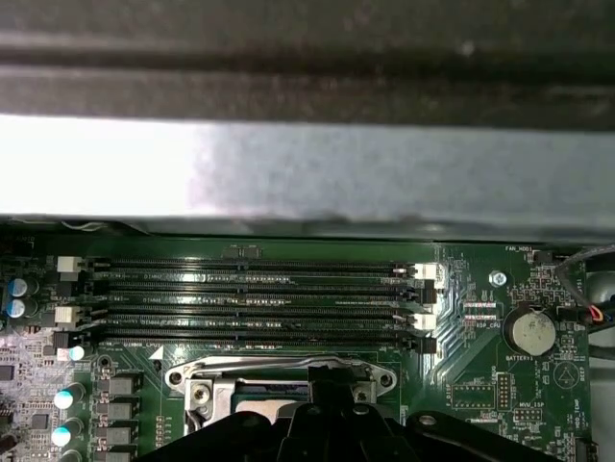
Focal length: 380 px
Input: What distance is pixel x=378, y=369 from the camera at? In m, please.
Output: 0.170 meters.
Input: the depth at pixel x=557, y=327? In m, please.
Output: 0.176 meters.
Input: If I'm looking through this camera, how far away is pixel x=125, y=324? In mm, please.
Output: 168 millimeters.
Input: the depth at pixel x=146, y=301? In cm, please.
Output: 16.9 centimeters.
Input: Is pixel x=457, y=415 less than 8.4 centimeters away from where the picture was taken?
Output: Nope.
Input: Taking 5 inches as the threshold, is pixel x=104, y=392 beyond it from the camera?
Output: Yep.
